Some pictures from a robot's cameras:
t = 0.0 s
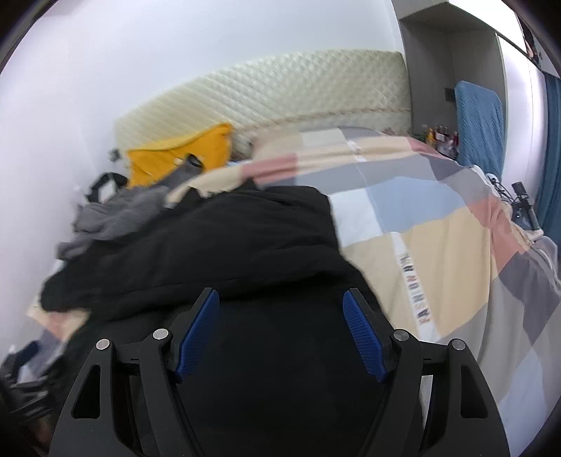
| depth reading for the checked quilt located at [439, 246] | 312 mm |
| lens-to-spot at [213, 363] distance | 174 mm |
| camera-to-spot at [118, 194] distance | 755 mm |
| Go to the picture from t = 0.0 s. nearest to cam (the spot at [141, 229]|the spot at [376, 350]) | the spot at [376, 350] |
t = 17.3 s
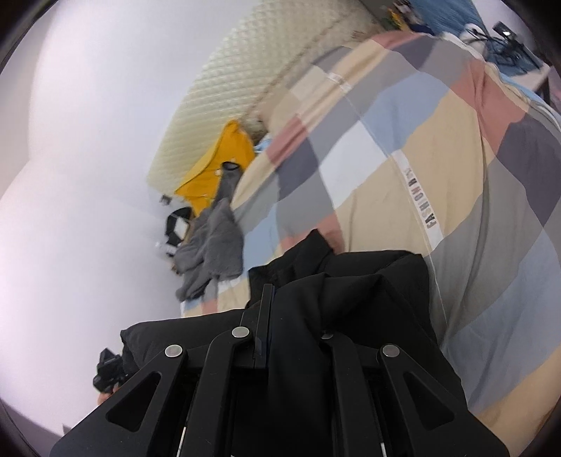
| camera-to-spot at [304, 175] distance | 631 mm |
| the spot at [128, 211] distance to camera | 1576 mm |
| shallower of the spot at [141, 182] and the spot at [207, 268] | the spot at [207, 268] |
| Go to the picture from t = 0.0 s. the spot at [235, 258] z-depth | 250 mm |
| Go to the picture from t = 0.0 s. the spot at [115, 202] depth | 703 mm |
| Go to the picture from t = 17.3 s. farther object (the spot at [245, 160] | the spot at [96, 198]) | the spot at [96, 198] |
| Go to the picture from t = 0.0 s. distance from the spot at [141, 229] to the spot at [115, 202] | 433 mm |
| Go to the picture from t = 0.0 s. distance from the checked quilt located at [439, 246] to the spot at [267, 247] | 310 mm |
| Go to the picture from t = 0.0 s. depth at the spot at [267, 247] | 255 mm |
